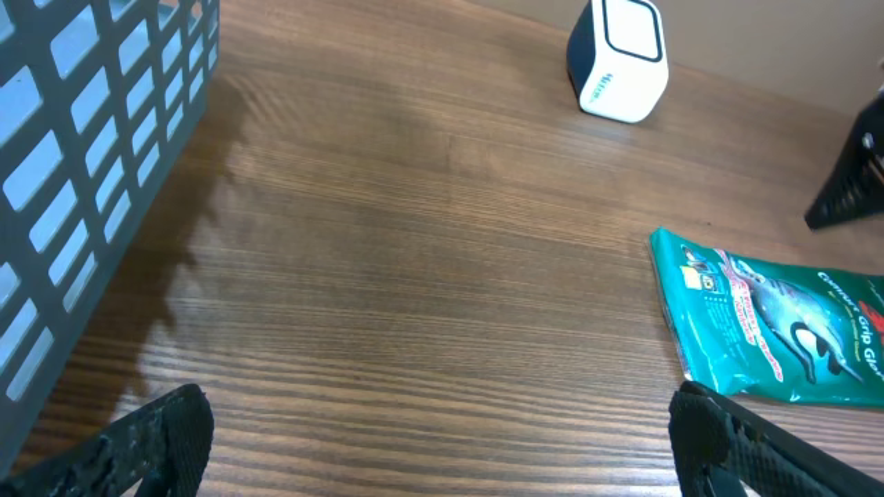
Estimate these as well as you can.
Determine how far the end effector tips are from the green pack. 35.9 cm away.
